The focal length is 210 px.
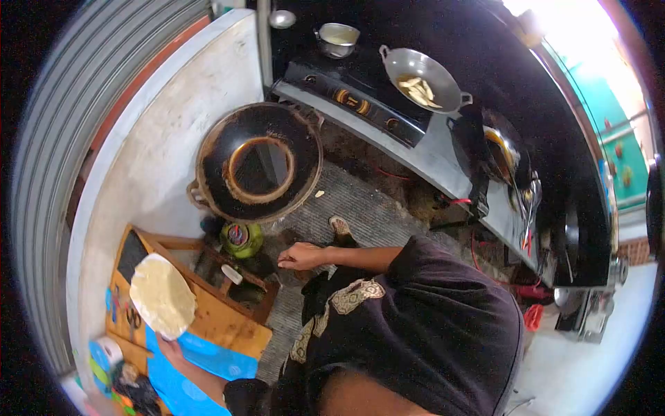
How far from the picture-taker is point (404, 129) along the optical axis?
85.8cm

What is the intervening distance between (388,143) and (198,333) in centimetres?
100.8

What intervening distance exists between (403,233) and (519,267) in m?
1.465

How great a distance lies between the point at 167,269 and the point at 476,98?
1603 millimetres

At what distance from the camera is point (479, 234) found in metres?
1.585

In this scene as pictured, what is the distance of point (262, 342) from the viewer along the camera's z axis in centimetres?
48.3

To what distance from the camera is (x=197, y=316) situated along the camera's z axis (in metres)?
0.448

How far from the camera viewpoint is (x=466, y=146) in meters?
1.011

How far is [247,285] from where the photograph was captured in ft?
3.402

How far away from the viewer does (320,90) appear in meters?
0.828

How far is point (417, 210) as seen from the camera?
156.9 centimetres

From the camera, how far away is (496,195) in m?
1.005

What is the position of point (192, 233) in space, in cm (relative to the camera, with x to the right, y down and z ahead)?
(-74.7, 12.2, 89.5)

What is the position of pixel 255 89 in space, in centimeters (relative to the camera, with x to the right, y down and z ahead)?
(-38.8, -55.9, 82.3)

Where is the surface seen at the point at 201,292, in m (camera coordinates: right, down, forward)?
(-0.375, 0.228, 0.460)
